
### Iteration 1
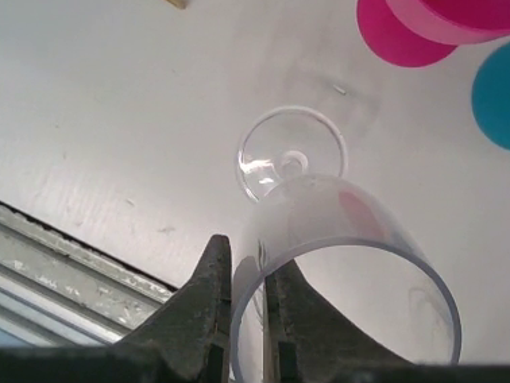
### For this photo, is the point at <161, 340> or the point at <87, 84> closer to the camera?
point at <161, 340>


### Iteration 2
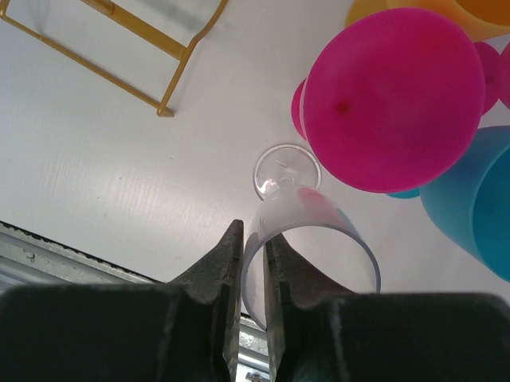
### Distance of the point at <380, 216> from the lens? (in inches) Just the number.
12.9


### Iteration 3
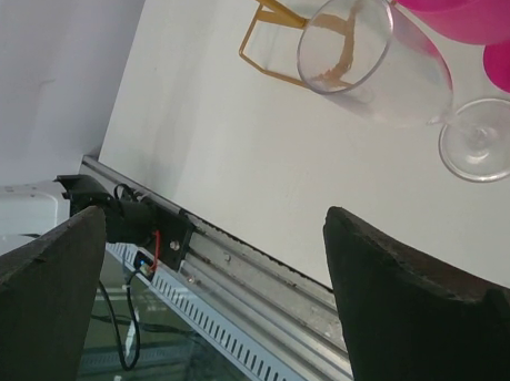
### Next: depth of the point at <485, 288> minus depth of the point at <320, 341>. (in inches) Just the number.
-13.7

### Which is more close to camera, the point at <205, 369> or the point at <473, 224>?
point at <473, 224>

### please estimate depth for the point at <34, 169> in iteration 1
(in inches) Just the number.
15.3


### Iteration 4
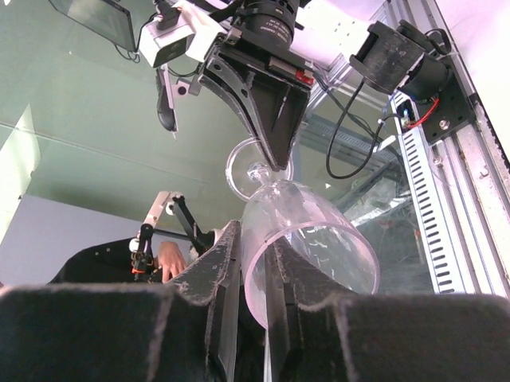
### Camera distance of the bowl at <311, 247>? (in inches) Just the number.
6.0


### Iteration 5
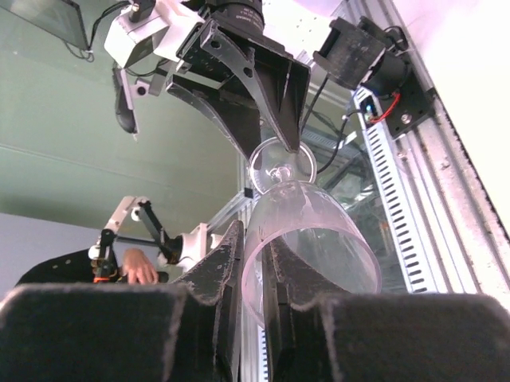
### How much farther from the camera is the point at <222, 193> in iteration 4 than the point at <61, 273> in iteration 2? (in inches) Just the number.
57.1

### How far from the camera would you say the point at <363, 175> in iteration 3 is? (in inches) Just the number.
16.9

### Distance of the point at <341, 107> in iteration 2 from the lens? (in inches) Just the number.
5.7

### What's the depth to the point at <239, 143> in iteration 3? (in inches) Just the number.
21.9

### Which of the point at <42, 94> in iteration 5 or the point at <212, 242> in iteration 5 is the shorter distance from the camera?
point at <212, 242> in iteration 5

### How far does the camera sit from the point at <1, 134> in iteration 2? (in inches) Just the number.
12.9

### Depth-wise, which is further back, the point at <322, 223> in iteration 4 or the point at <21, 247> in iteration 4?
point at <21, 247> in iteration 4

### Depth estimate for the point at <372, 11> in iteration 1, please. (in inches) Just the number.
13.7

